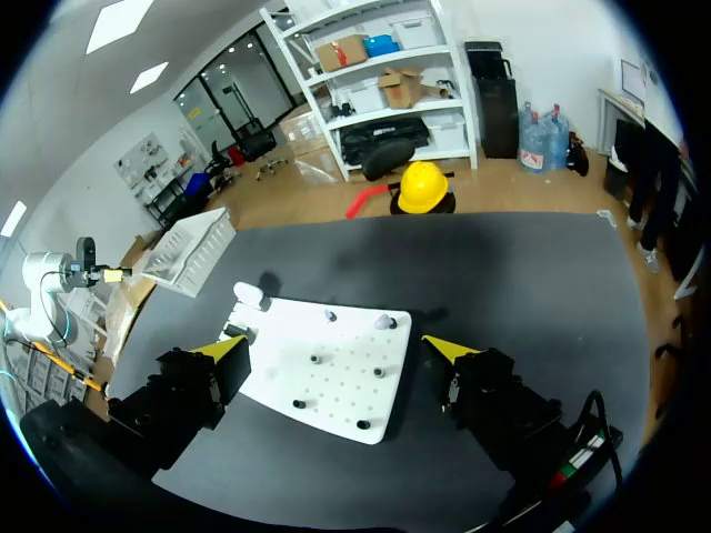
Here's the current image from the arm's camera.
The difference in camera distance, the spot at pixel <331, 112> minus the spot at pixel <376, 275>, is 1.431m.
The difference in camera distance, the spot at pixel <253, 344> minus the spot at pixel <241, 444>, is 0.101m.
The difference in camera distance, the spot at pixel <280, 187> minus the spot at pixel <264, 264>, is 2.166m.
The distance between the lens and the spot at pixel <339, 171> is 2.070m.
The estimated distance from the spot at pixel <339, 171> to the spot at pixel <376, 275> is 1.923m.
